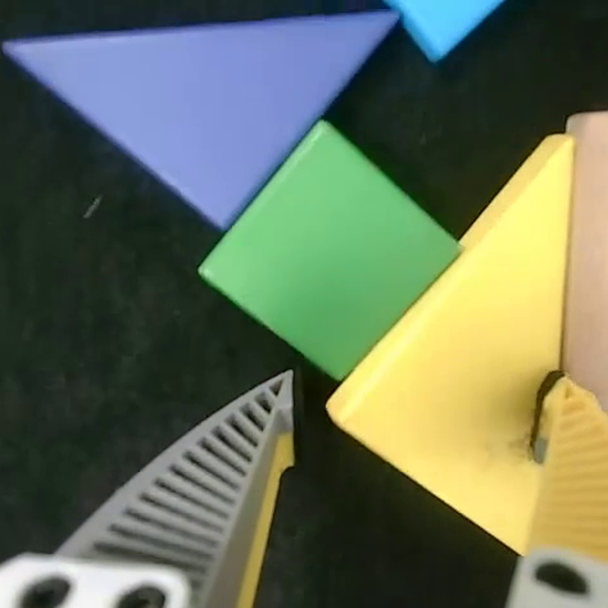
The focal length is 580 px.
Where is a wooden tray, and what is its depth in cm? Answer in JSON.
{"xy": [591, 257], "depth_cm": 10.8}
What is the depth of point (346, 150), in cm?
9.7
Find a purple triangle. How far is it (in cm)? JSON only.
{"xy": [218, 96], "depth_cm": 9.7}
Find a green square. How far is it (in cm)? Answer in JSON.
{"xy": [326, 250], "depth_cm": 10.2}
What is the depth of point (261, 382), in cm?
12.1
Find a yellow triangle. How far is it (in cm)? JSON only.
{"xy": [486, 348], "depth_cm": 11.1}
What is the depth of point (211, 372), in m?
0.120
